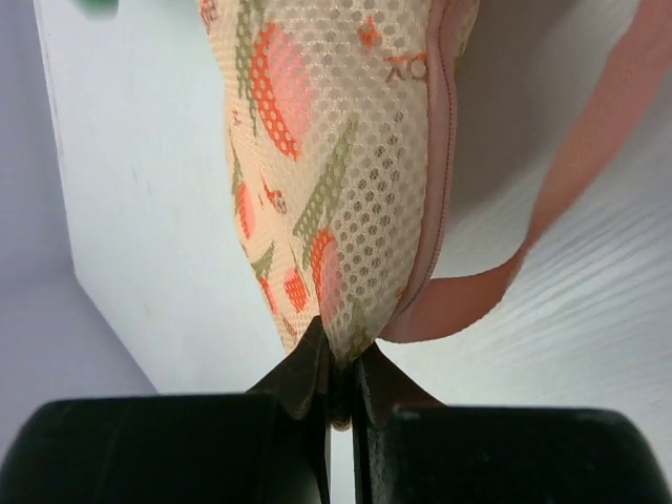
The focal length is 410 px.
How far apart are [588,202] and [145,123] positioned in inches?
13.83

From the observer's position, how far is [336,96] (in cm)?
9.5

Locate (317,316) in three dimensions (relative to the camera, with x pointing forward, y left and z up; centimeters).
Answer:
(13.1, 0.9, -1.8)

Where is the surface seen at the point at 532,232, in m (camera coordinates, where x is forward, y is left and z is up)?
(0.171, -0.079, 0.011)

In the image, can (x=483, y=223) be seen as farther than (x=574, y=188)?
Yes

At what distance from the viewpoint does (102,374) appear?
2.823 ft

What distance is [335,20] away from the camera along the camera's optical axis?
0.092 metres

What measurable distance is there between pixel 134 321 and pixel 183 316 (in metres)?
0.261

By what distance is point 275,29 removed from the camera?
0.325ft

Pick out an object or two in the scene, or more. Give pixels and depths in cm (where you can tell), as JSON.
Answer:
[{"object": "mesh", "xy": [336, 169]}, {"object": "pink strap", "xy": [588, 147], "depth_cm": 14.4}]

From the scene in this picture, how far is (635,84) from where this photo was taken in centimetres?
12.8

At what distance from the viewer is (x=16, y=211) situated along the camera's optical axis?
0.635 metres

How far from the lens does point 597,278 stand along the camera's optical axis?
0.164 m

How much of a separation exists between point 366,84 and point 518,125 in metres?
0.091

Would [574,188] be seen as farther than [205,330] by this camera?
No

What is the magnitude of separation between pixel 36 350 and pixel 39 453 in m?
1.022

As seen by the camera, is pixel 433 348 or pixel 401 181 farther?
pixel 433 348

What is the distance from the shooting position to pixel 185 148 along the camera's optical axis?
334 mm
